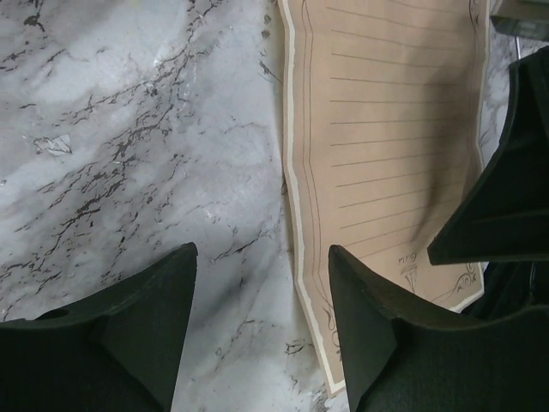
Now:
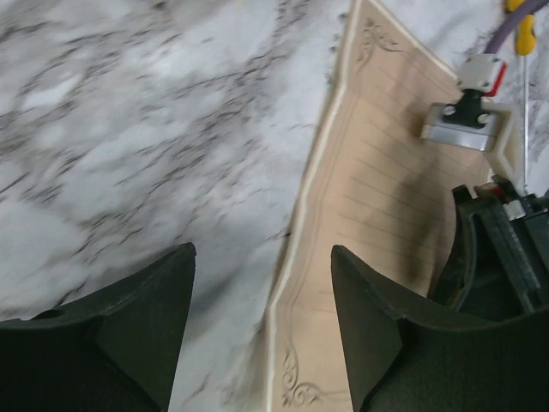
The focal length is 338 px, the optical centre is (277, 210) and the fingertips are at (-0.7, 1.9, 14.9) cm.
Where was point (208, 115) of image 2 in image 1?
[119, 135]
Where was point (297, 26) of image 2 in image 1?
[214, 14]
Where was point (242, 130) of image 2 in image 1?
[165, 144]
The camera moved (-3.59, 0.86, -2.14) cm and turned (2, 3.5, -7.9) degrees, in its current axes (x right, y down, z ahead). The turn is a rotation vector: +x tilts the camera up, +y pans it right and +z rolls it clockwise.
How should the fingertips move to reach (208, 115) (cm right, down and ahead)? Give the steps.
Same point in image 1: (119, 135)
Lens distortion: small
With the camera's turn undone = (119, 135) rotated by (-2, -3.5, 7.9) degrees = (106, 122)
Disparity in x = 106 − 208 = -102 px
Pixels from centre = 106 − 277 = -171 px
Depth = (focal length × move right − pixels from centre × move ahead) / disparity = (338 × (-3.59) − (-171) × (-2.14)) / (-102) = (-1213.42 − 365.94) / (-102) = -1579.36 / (-102) = 15.5 cm
Right of the camera = (x − centre x) × depth / focal length = (208 − 277) × 15.5 / 338 = -3.2 cm
Down from the camera = (y − centre y) × depth / focal length = (115 − 210) × 15.5 / 338 = -4.4 cm
Offset = (right, down, depth) − fingertips = (-3.2, -4.4, 15.5) − (-0.7, 1.9, 14.9) = (-2.5, -6.3, 0.6) cm
Would the fingertips close on that exact spot? no
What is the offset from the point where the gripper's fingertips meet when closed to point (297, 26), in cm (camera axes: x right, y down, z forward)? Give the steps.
Same point in image 1: (214, 14)
Lens distortion: small
With the camera's turn undone = (214, 14) rotated by (-2, -3.5, 7.9) degrees = (221, 19)
Disparity in x = 221 − 297 = -76 px
Pixels from centre = 221 − 277 = -56 px
Depth = (focal length × move right − pixels from centre × move ahead) / disparity = (338 × (-3.59) − (-56) × (-2.14)) / (-76) = (-1213.42 − 119.84) / (-76) = -1333.26 / (-76) = 17.5 cm
Right of the camera = (x − centre x) × depth / focal length = (297 − 277) × 17.5 / 338 = 1.0 cm
Down from the camera = (y − centre y) × depth / focal length = (26 − 210) × 17.5 / 338 = -9.5 cm
Offset = (right, down, depth) − fingertips = (1.0, -9.5, 17.5) − (-0.7, 1.9, 14.9) = (1.7, -11.4, 2.6) cm
Would the fingertips close on that exact spot? no
